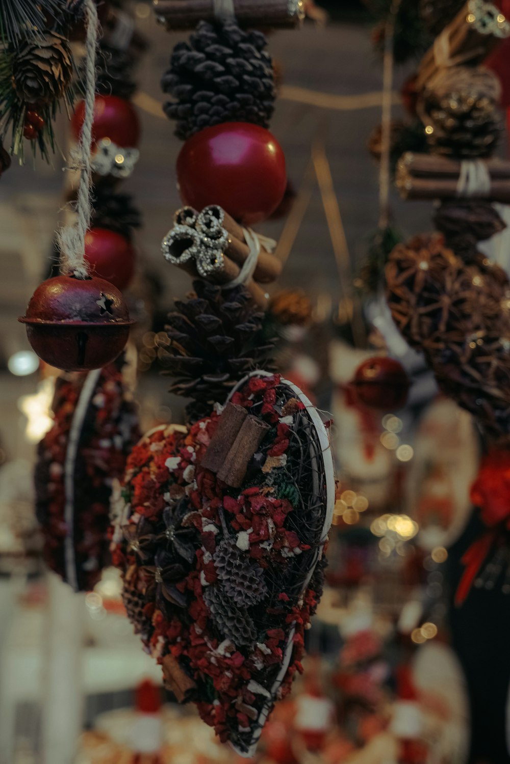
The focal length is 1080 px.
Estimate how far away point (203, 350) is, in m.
0.589
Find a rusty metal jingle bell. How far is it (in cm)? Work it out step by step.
Position in the image: (76, 322)
Opposite edges: (21, 316), (128, 330)
Apparent size = sqrt((128 - 21)**2 + (330 - 316)**2) = 108 px
Real size ~ 5.0 cm
Depth = focal length * real size / apparent size = 1080 * 5.0 / 108 = 50.0 cm
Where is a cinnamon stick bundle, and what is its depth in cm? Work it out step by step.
Position in the image: (217, 250)
Opposite edges: (174, 227), (274, 280)
Apparent size = sqrt((274 - 174)**2 + (280 - 227)**2) = 113 px
Real size ~ 5.8 cm
Depth = focal length * real size / apparent size = 1080 * 5.8 / 113 = 55.4 cm
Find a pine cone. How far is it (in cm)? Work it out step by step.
Position in the image: (212, 345)
Opposite edges: (188, 416), (235, 287)
Apparent size = sqrt((235 - 188)**2 + (416 - 287)**2) = 137 px
Real size ~ 7.5 cm
Depth = focal length * real size / apparent size = 1080 * 7.5 / 137 = 59.1 cm
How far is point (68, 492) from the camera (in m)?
0.667
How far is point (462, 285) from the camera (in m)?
0.674
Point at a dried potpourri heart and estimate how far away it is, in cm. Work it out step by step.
Position in the image: (228, 548)
Opposite edges: (219, 735), (246, 377)
Apparent size = sqrt((246 - 219)**2 + (735 - 377)**2) = 359 px
Real size ~ 17.5 cm
Depth = focal length * real size / apparent size = 1080 * 17.5 / 359 = 52.6 cm
